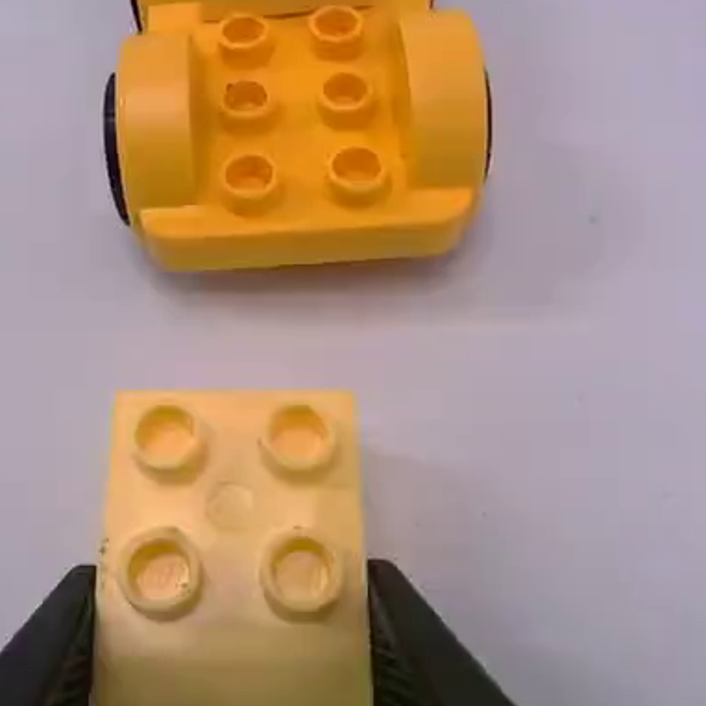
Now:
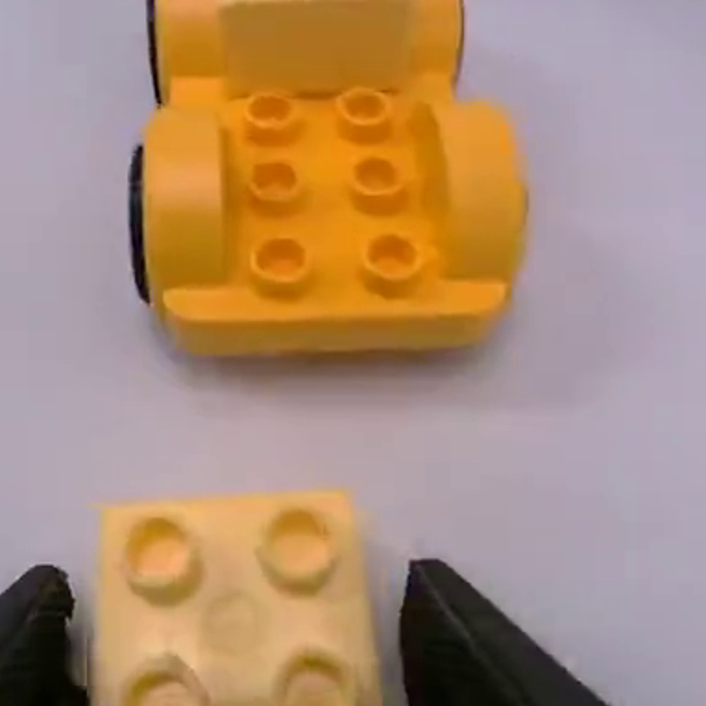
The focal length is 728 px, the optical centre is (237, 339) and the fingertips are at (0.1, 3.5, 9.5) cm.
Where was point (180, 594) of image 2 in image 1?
[185, 477]
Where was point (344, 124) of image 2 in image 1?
[315, 42]
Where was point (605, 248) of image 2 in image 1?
[586, 155]
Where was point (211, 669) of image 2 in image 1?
[209, 544]
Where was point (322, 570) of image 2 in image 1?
[319, 462]
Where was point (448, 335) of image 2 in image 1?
[415, 244]
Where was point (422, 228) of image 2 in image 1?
[390, 140]
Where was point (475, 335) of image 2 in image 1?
[445, 244]
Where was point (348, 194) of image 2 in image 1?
[317, 110]
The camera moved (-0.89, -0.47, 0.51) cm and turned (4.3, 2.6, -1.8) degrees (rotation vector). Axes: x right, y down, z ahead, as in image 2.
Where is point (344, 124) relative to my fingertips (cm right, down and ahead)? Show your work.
Same point in image 1: (315, 42)
Lens distortion: small
Corrected for the turn = (315, 42) rotated by (-4.3, -2.6, 1.8) degrees = (288, 107)
Parallax in x = 288 - 344 = -56 px
Pixels from centre = 288 - 237 = 51 px
Depth = (focal length * move right - pixels from centre * move ahead) / parallax = (728 * (-0.89) - 51 * 0.51) / (-56) = (-647.92 - 26.01) / (-56) = -673.93 / (-56) = 12.0 cm
Right of the camera = (x - centre x) * depth / focal length = (344 - 237) * 12.0 / 728 = 1.8 cm
Down from the camera = (y - centre y) * depth / focal length = (124 - 339) * 12.0 / 728 = -3.5 cm
Offset = (right, down, depth) - fingertips = (1.8, -3.5, 12.0) - (0.1, 3.5, 9.5) = (1.7, -7.0, 2.5) cm
Would the fingertips close on that exact spot? no
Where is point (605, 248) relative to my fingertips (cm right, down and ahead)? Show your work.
Same point in image 1: (586, 155)
Lens distortion: small
Corrected for the turn = (586, 155) rotated by (-4.3, -2.6, 1.8) degrees = (546, 225)
Parallax in x = 546 - 605 = -59 px
Pixels from centre = 546 - 237 = 309 px
Depth = (focal length * move right - pixels from centre * move ahead) / parallax = (728 * (-0.89) - 309 * 0.51) / (-59) = (-647.92 - 157.59) / (-59) = -805.51 / (-59) = 13.7 cm
Right of the camera = (x - centre x) * depth / focal length = (605 - 237) * 13.7 / 728 = 6.9 cm
Down from the camera = (y - centre y) * depth / focal length = (248 - 339) * 13.7 / 728 = -1.7 cm
Offset = (right, down, depth) - fingertips = (6.9, -1.7, 13.7) - (0.1, 3.5, 9.5) = (6.8, -5.2, 4.2) cm
Would the fingertips close on that exact spot? no
